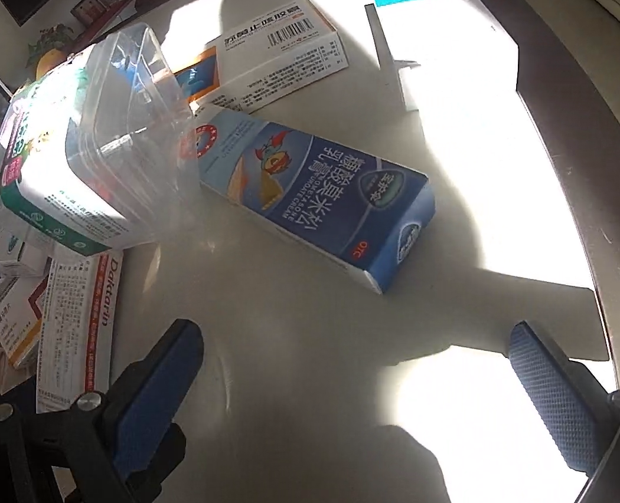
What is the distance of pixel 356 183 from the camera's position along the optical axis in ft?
0.424

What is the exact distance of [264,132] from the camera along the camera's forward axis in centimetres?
16.0

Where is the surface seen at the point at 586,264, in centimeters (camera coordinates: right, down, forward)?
(10.2, 0.8, 10.7)

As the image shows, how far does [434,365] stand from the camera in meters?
0.116

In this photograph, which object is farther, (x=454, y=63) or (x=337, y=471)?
(x=454, y=63)

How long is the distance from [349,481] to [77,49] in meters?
2.594

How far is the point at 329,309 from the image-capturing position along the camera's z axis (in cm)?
13.9

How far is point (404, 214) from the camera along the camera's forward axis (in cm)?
11.8

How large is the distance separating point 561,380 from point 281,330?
4.04 inches

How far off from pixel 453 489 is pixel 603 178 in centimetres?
13.7

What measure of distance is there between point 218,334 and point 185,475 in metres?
0.067

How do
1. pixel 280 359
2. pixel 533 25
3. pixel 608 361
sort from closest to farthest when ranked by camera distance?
pixel 608 361 < pixel 280 359 < pixel 533 25

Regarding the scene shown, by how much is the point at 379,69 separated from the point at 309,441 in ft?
0.637

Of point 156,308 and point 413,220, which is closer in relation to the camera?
point 413,220

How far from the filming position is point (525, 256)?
4.66 inches

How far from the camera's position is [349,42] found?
21.6 cm

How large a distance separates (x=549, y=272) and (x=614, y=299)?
0.096 ft

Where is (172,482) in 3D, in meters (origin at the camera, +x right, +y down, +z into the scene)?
(-0.063, 0.103, 0.129)

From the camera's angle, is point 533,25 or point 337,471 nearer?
point 337,471

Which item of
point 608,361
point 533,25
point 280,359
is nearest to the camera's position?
point 608,361

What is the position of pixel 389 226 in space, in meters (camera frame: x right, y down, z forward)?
(0.026, -0.008, 0.118)

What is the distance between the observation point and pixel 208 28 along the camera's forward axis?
31.5 centimetres

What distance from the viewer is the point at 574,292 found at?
10.5 centimetres
